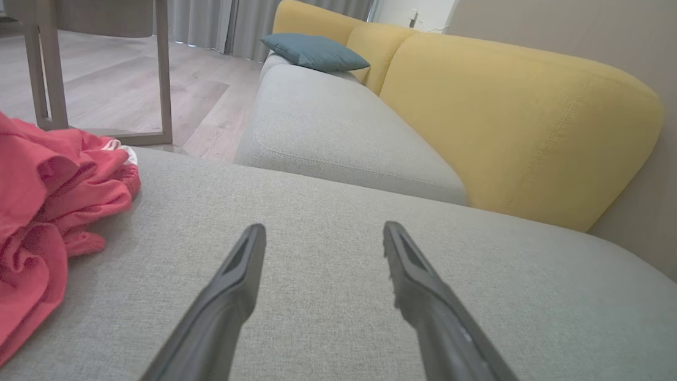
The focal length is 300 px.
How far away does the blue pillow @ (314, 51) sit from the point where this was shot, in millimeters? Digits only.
1630
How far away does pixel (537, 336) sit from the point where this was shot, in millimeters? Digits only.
291
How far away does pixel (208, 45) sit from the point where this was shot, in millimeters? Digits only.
3334
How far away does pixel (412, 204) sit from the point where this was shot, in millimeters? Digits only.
485
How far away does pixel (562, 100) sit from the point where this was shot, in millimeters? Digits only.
646
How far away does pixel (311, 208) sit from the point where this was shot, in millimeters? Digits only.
379
